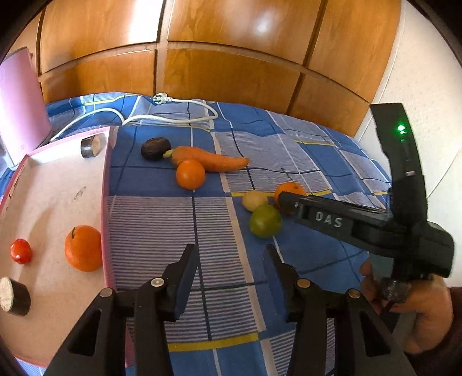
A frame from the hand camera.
Right or left? Which way must the dark fruit near (x=154, y=148) be moved for it to appear horizontally centred in the photo?
A. left
B. right
B
Given a 1 centimeter finger opening, is the orange near (x=190, y=171) narrow enough?
A. No
B. Yes
A
Where the dark fruit near (x=154, y=148) currently is, that's where the orange near (x=190, y=171) should go; what's the move in the camera's left/right, up/down and forward/back directions?
A. right by 5.7 centimeters, then down by 3.9 centimeters, then forward by 2.6 centimeters
B. right by 5.7 centimeters, then up by 3.9 centimeters, then forward by 2.6 centimeters
C. left by 5.7 centimeters, then down by 3.9 centimeters, then forward by 2.6 centimeters
D. left by 5.7 centimeters, then up by 3.9 centimeters, then forward by 2.6 centimeters
D
what's the camera-frame offset from the carrot near (x=212, y=162) to the orange near (x=190, y=171) (left/right, up/down, forward/back)?
A. left by 2.2 centimeters, then down by 1.7 centimeters, then back by 3.1 centimeters
B. right by 2.2 centimeters, then down by 1.7 centimeters, then back by 3.1 centimeters
A
